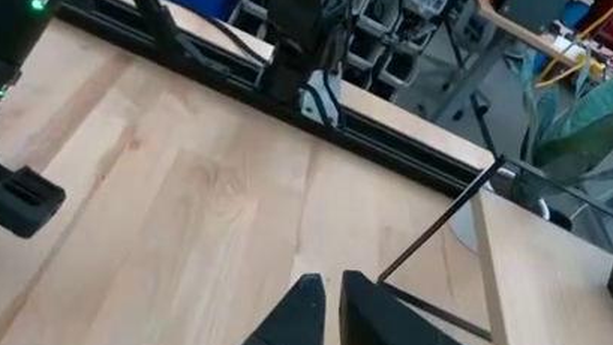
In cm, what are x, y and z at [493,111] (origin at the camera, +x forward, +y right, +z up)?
(338.8, 126.5, 40.5)

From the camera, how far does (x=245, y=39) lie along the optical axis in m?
0.734

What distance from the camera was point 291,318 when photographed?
0.256 feet

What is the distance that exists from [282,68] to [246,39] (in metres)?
0.167

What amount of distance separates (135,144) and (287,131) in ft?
0.664

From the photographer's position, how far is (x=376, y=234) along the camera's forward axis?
54.4cm

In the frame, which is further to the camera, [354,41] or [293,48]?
[354,41]

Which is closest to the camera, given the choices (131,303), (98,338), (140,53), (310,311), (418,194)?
(310,311)

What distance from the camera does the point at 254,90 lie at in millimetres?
614

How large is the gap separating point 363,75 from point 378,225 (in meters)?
1.886

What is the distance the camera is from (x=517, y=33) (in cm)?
214.5

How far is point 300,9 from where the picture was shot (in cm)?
52.9

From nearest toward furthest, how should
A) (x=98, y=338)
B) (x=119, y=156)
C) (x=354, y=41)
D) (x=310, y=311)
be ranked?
1. (x=310, y=311)
2. (x=98, y=338)
3. (x=119, y=156)
4. (x=354, y=41)

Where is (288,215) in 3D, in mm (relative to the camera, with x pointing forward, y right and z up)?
(502, -19, -45)

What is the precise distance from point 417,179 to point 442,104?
95.81 inches

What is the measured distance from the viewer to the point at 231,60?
0.640 meters

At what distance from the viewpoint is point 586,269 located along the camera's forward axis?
0.382m

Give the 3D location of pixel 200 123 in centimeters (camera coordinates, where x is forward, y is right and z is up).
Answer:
(54.8, -12.1, 5.5)

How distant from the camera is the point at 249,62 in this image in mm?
656

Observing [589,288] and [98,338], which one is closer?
[98,338]

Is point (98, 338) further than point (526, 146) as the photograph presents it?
No

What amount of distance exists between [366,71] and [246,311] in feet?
6.772

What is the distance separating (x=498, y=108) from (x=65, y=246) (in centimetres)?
342.1
